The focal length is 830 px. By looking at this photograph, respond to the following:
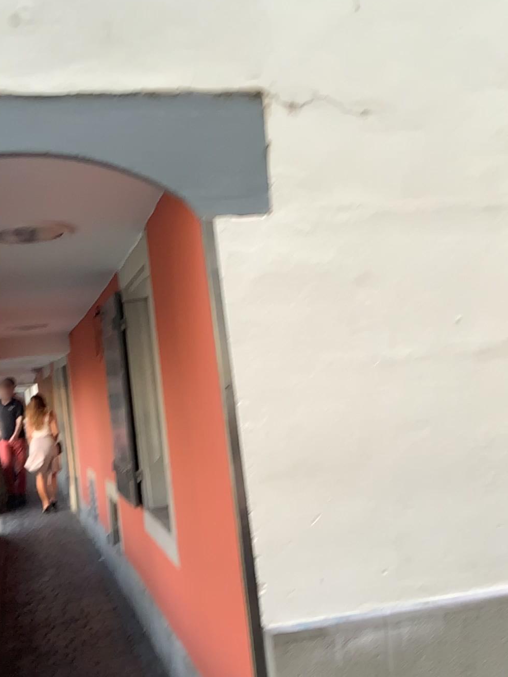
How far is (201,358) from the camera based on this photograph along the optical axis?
2.64m

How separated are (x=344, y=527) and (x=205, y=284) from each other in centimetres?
87

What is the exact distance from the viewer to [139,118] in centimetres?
254

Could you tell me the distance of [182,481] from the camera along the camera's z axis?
303cm

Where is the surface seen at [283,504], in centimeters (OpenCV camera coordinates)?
(9, 51, 252)

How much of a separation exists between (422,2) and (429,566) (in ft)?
5.99

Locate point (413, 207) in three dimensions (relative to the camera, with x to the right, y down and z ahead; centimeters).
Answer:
(52, -42, 273)

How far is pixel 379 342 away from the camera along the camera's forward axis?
105 inches

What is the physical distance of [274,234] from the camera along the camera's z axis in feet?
8.54

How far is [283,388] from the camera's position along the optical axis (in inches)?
101

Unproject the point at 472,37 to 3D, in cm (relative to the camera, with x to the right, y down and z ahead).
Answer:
(72, -99, 280)

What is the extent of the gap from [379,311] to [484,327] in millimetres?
373

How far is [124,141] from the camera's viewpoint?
99.4 inches

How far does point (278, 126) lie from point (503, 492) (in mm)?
1397

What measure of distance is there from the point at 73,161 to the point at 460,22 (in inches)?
53.0

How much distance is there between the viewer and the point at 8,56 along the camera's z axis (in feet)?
7.99

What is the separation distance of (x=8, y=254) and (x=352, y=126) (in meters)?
1.91

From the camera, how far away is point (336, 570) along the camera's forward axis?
8.34 ft
